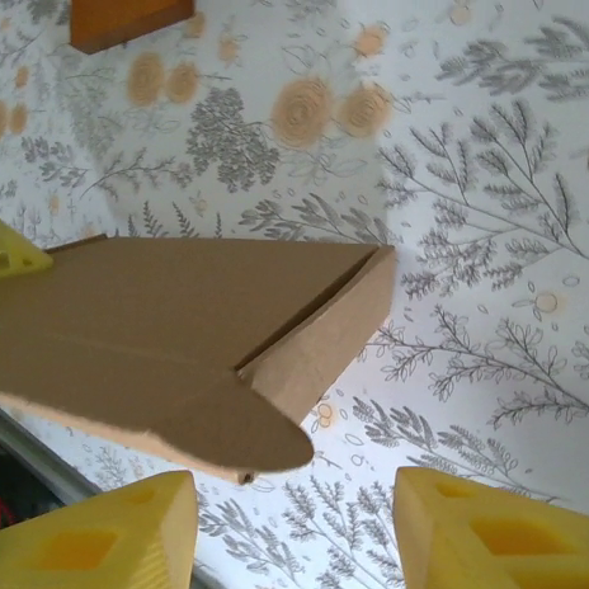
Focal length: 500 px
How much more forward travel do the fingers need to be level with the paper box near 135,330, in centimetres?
8.3 centimetres

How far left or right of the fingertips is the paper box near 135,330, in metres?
left: 0.054 metres

